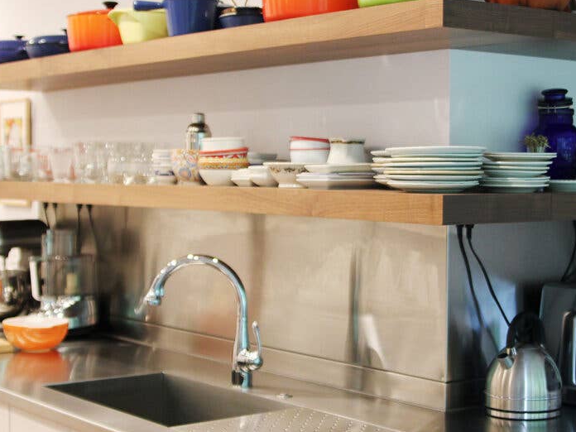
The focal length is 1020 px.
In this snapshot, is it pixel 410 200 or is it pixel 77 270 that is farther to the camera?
pixel 77 270

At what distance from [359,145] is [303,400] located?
0.67 meters

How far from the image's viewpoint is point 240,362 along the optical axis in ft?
9.11

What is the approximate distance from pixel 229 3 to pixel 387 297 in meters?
1.07

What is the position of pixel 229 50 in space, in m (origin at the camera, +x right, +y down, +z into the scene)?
(-0.14, -0.41, 2.53)

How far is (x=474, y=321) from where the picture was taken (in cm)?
244

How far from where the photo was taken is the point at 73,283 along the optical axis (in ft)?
11.8

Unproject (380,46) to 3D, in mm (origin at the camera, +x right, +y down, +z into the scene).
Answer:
(213, -391, 2364)

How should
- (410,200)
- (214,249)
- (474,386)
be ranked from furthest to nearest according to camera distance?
(214,249) > (474,386) > (410,200)

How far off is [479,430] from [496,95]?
79 centimetres

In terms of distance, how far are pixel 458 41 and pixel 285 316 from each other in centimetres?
103

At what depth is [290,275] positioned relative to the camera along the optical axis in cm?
290

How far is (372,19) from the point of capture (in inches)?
83.6

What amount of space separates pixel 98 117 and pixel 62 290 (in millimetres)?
628

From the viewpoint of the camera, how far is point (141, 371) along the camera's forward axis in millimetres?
3029

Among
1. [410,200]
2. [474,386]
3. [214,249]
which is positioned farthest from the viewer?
[214,249]

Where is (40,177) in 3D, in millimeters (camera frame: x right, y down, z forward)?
(-848, -132, 3551)

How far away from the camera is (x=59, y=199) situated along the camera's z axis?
3289mm

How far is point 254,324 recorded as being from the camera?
8.93 feet

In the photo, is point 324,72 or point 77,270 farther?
point 77,270

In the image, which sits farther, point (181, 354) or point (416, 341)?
point (181, 354)

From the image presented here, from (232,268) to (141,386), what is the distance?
43 centimetres

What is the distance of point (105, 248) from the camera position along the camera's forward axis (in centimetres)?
377
